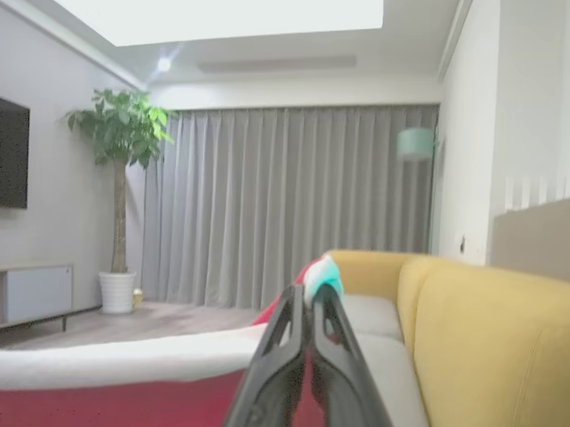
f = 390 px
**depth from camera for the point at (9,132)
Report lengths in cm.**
275.5cm

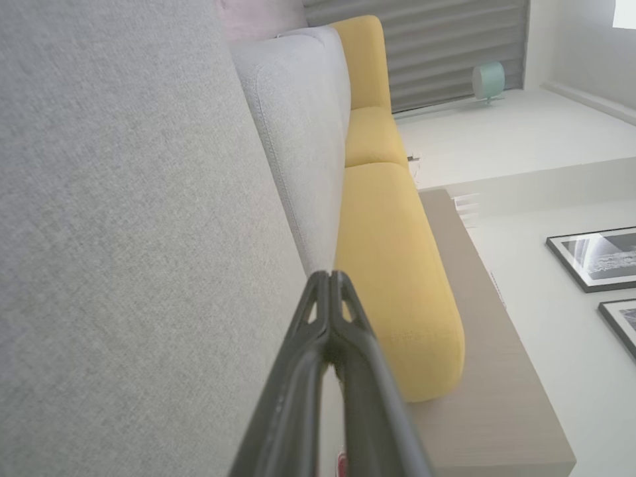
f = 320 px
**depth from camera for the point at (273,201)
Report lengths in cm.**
40.8cm

